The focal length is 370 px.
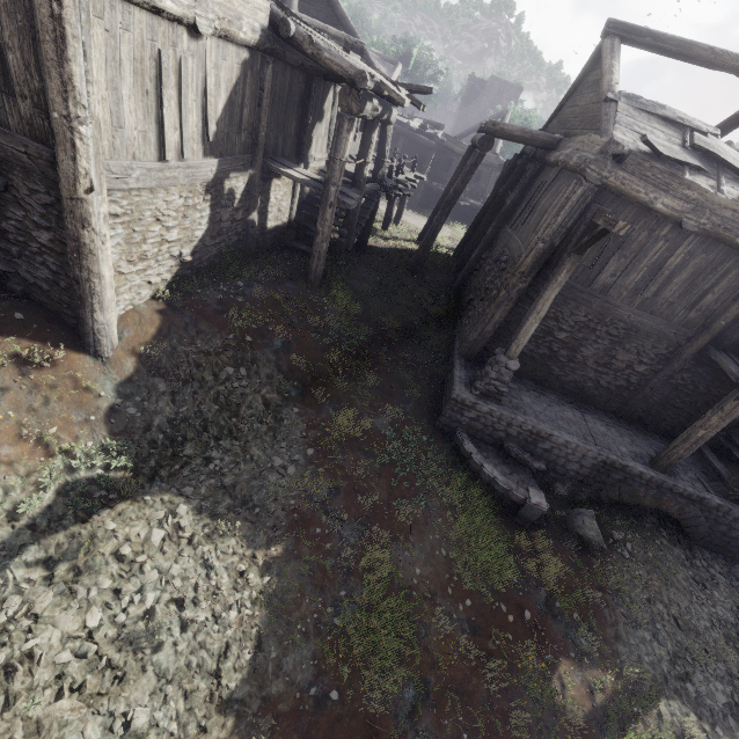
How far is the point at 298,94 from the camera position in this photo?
10.2 meters

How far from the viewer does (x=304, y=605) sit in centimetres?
607

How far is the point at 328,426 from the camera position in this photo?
28.8ft

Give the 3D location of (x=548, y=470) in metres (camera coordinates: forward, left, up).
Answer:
(9.60, -4.64, -2.63)

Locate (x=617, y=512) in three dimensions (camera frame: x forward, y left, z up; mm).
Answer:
(9661, -6481, -3733)

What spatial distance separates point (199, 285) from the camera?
8.74 meters

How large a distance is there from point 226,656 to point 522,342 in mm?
8173

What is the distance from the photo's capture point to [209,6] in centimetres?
635

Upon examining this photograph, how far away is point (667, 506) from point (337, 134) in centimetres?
1219

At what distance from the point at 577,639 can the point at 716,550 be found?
18.4ft

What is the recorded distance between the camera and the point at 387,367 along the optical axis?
426 inches

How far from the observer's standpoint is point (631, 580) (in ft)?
27.6

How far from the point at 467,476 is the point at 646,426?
671 cm

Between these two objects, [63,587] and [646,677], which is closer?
[63,587]

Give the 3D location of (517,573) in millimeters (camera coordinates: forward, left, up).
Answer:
(7248, -2891, -4001)

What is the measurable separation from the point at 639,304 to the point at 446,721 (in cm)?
998

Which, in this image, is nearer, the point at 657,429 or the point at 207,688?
the point at 207,688

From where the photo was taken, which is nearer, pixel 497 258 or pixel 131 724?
pixel 131 724

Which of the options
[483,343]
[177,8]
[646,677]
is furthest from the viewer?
[483,343]

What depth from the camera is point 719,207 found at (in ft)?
27.3

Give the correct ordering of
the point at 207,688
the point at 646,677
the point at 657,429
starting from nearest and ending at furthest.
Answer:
the point at 207,688
the point at 646,677
the point at 657,429

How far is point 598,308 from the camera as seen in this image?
32.1 ft

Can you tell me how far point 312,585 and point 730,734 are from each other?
826cm
